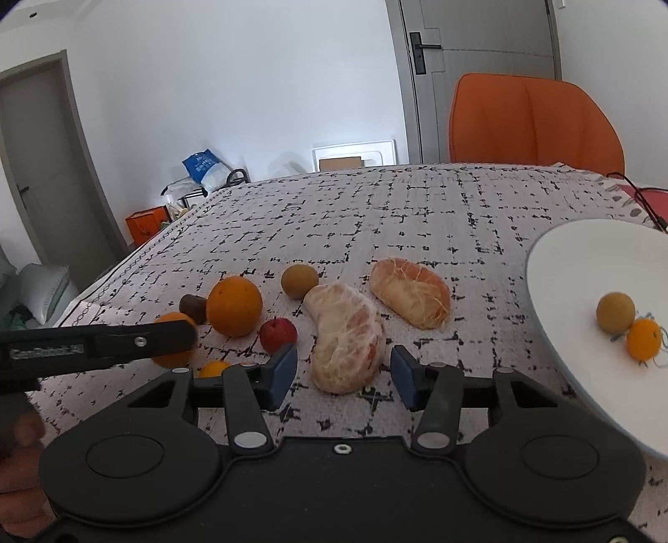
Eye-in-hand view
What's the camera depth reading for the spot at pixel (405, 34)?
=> approx. 118 cm
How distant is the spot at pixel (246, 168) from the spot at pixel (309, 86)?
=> approx. 67 cm
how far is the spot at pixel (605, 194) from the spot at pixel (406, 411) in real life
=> approx. 38 cm
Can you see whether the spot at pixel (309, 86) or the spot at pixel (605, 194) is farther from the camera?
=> the spot at pixel (309, 86)
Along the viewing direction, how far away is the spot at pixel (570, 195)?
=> approx. 30 cm
